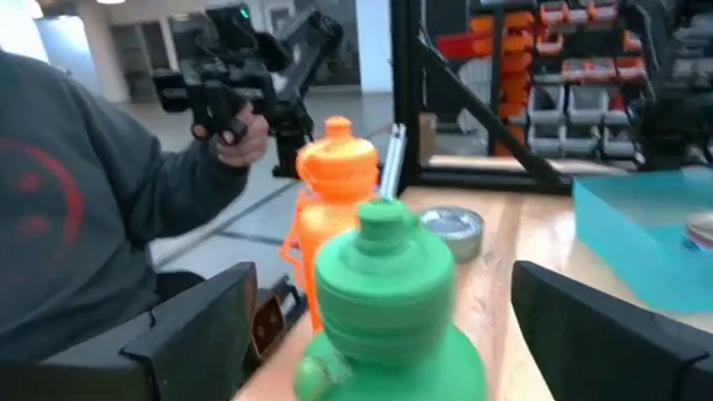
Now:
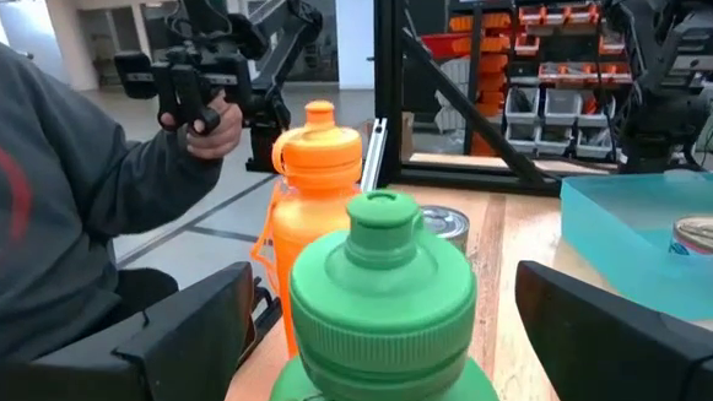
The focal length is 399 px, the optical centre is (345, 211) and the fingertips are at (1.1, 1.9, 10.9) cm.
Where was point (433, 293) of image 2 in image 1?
[421, 274]
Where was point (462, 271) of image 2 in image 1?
[445, 258]
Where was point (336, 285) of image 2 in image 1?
[348, 268]
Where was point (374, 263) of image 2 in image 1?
[376, 252]
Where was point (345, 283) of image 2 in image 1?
[355, 267]
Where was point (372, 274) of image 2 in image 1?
[375, 260]
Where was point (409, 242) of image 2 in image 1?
[403, 236]
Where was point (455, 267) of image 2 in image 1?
[440, 255]
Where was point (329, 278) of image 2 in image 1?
[343, 264]
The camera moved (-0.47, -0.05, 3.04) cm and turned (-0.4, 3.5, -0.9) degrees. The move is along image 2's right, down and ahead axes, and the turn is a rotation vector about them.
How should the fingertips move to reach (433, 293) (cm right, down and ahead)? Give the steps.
In image 1: (421, 274)
Lens distortion: small
Without the rotation = (421, 274) rotated by (0.4, -3.5, 0.9) degrees = (395, 272)
Parallax in x = 395 - 433 = -38 px
Pixels from centre = 395 - 345 = 50 px
Depth = (focal length * move right - pixels from centre * move ahead) / parallax = (399 * (-0.47) - 50 * 3.04) / (-38) = (-187.53 - 152) / (-38) = -339.53 / (-38) = 8.9 cm
Right of the camera = (x - centre x) * depth / focal length = (433 - 345) * 8.9 / 399 = 2.0 cm
Down from the camera = (y - centre y) * depth / focal length = (293 - 211) * 8.9 / 399 = 1.8 cm
Offset = (right, down, depth) - fingertips = (2.0, 1.8, 8.9) - (1.1, 1.9, 10.9) = (0.9, -0.1, -2.0) cm
Between the fingers? yes
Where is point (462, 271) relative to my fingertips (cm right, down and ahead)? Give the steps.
In image 1: (445, 258)
Lens distortion: small
Without the rotation = (445, 258) rotated by (0.4, -3.5, 0.9) degrees = (419, 256)
Parallax in x = 419 - 462 = -43 px
Pixels from centre = 419 - 345 = 74 px
Depth = (focal length * move right - pixels from centre * move ahead) / parallax = (399 * (-0.47) - 74 * 3.04) / (-43) = (-187.53 - 224.96) / (-43) = -412.49 / (-43) = 9.6 cm
Right of the camera = (x - centre x) * depth / focal length = (462 - 345) * 9.6 / 399 = 2.8 cm
Down from the camera = (y - centre y) * depth / focal length = (271 - 211) * 9.6 / 399 = 1.4 cm
Offset = (right, down, depth) - fingertips = (2.8, 1.4, 9.6) - (1.1, 1.9, 10.9) = (1.7, -0.5, -1.3) cm
Between the fingers? yes
